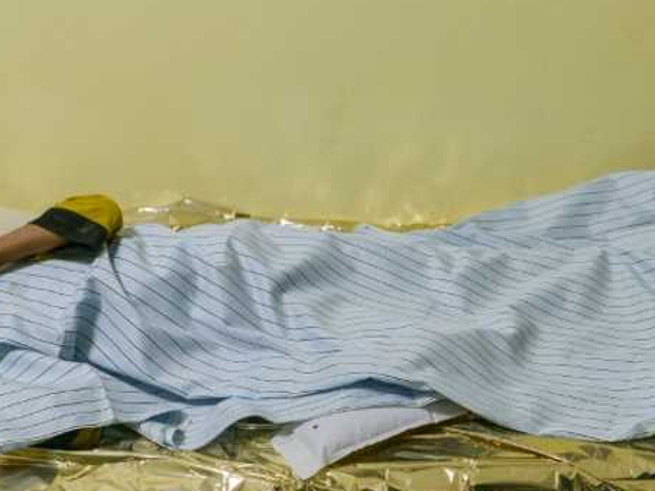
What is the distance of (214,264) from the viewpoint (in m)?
2.18

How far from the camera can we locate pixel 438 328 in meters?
1.98

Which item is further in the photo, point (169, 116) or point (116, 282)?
point (169, 116)

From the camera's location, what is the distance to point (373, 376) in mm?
1866

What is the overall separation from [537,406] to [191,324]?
597mm

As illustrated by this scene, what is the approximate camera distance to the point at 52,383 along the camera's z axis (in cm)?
191

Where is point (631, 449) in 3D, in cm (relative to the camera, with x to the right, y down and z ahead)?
(43, 29, 175)

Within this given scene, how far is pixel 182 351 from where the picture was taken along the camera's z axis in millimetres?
2038

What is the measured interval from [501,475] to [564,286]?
0.51m

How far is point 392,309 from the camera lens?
6.94 ft

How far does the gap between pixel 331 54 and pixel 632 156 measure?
0.68 m

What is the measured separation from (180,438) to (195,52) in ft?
3.50

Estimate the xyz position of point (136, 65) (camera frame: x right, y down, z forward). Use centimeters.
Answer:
(-39, -37, 272)

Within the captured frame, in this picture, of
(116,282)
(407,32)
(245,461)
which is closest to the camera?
(245,461)

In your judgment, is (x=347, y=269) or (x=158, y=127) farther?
(x=158, y=127)

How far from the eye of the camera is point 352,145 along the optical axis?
273 cm

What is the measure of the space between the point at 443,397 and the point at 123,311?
21.7 inches

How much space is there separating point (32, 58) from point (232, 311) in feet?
2.99

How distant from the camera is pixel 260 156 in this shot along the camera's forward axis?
9.04 feet

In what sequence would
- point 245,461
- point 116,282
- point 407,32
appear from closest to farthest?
1. point 245,461
2. point 116,282
3. point 407,32

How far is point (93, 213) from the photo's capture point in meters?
2.27

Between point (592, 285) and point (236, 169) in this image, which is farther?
point (236, 169)

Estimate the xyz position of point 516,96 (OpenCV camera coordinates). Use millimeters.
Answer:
(405, -321, 2676)
